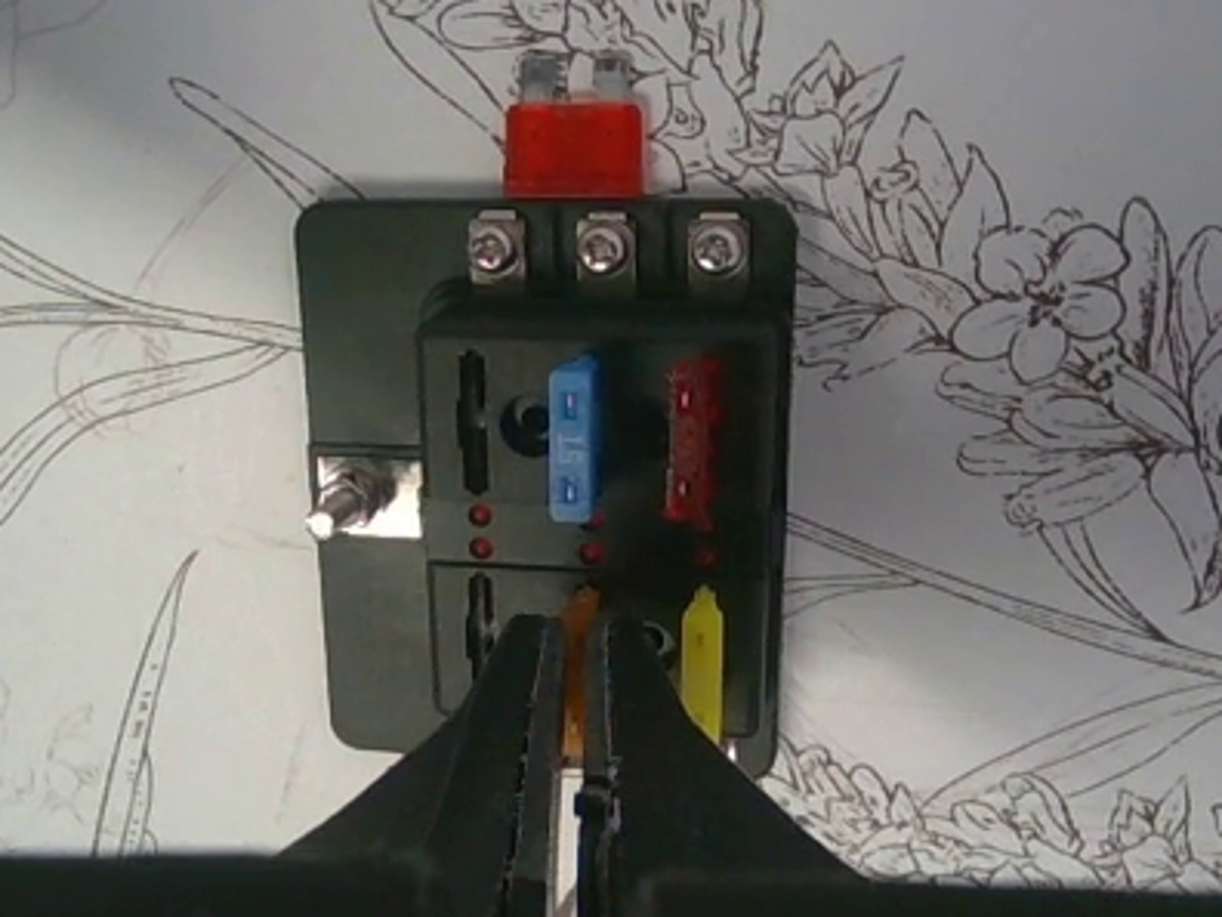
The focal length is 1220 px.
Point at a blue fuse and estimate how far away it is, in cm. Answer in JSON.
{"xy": [578, 439], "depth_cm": 14.8}
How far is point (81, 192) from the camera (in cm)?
18.3
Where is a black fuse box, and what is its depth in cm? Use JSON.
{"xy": [378, 375], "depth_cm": 17.7}
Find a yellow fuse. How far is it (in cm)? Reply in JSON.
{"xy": [698, 659], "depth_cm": 16.0}
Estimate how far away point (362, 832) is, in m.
0.082
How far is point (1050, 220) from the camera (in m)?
0.158
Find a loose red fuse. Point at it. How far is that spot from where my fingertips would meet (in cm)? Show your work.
Where the fingertips would meet: at (540, 648), depth ≈ 14.9 cm
Loose red fuse: at (572, 146), depth ≈ 16.5 cm
Ahead = object depth − fingertip depth = 16.5 − 14.9 = 1.6 cm
Right of the fingertips ≈ 0.4 cm
Down from the fingertips ≈ -6.6 cm
Distance = √(ahead² + right² + down²) = √(1.6² + 0.4² + (-6.6)²) = 6.8 cm
